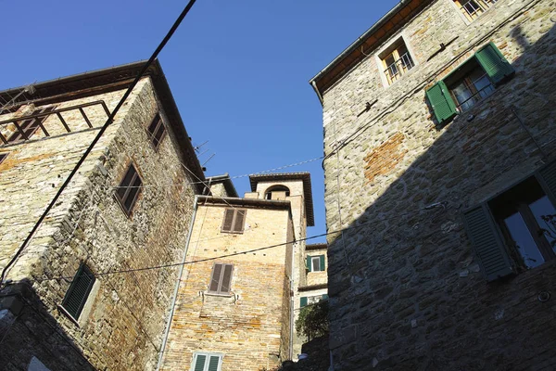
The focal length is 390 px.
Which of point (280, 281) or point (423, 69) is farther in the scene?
point (280, 281)

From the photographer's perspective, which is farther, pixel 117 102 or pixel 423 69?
pixel 117 102

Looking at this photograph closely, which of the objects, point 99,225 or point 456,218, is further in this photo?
point 99,225

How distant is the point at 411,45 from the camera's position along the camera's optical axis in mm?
8914

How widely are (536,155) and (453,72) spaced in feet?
9.19

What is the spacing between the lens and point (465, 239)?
5.03 m

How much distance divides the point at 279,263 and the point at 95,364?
6.49 m

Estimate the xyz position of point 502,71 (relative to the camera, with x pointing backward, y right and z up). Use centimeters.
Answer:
(-630, 366, 185)

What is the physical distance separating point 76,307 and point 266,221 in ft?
25.3

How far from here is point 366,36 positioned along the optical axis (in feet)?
32.6

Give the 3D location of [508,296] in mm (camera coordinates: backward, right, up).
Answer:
(-4219, 2512, -1208)

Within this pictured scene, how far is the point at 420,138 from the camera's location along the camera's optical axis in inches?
271

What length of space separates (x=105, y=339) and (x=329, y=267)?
215 inches

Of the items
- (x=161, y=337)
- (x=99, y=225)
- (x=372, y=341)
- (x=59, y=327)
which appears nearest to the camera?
(x=372, y=341)

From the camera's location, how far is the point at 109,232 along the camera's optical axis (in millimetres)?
9094

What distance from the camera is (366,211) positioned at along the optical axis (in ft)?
22.2

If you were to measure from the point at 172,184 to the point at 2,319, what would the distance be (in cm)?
738

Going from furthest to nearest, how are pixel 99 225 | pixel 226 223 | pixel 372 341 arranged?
pixel 226 223, pixel 99 225, pixel 372 341

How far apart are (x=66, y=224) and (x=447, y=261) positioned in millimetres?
6935

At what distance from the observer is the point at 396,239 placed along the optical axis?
588 centimetres

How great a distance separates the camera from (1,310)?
6145 millimetres

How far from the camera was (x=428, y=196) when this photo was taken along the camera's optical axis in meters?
5.98

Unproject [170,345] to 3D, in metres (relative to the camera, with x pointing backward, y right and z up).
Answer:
(-11.26, -3.14, -4.65)
